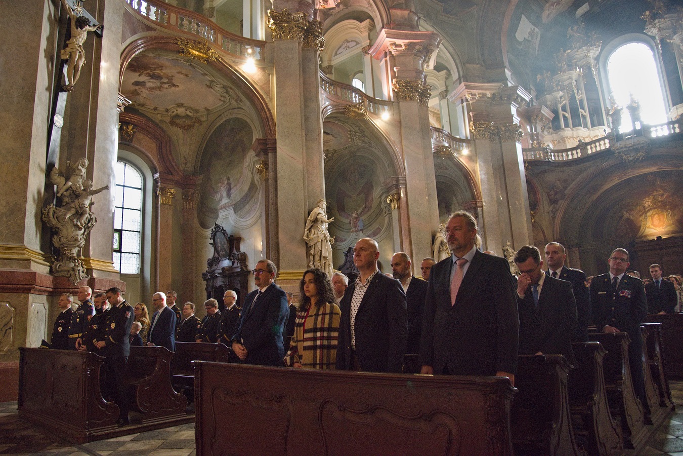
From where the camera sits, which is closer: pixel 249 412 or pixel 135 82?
pixel 249 412

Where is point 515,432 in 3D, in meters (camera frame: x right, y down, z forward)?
(1.06, 1.24, 3.02)

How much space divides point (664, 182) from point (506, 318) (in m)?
20.2

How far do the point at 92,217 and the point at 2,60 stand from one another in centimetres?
243

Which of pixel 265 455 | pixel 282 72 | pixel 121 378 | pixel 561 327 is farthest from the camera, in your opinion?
pixel 282 72

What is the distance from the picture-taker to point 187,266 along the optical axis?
47.9 feet

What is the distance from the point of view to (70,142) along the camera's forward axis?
7.80 m

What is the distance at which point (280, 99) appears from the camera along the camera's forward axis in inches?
466

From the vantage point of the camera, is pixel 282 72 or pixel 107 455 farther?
pixel 282 72

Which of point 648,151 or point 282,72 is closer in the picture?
point 282,72

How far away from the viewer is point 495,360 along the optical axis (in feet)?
8.76

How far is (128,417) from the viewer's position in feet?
18.2

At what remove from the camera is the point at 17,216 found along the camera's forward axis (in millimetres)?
6523

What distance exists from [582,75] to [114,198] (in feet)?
73.8

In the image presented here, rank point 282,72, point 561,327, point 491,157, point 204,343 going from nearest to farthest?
point 561,327, point 204,343, point 282,72, point 491,157

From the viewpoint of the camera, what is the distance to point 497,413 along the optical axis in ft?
6.27

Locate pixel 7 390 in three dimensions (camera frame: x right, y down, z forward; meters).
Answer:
(-4.20, 2.04, 6.24)

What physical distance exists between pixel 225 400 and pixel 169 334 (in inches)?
168

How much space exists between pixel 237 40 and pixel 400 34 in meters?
5.78

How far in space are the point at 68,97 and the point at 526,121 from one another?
19.2m

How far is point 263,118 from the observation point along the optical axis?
11.8 metres

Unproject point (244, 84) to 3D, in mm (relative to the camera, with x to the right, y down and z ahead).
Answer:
(-2308, -3386, 11766)

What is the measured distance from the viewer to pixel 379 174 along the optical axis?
51.6 feet
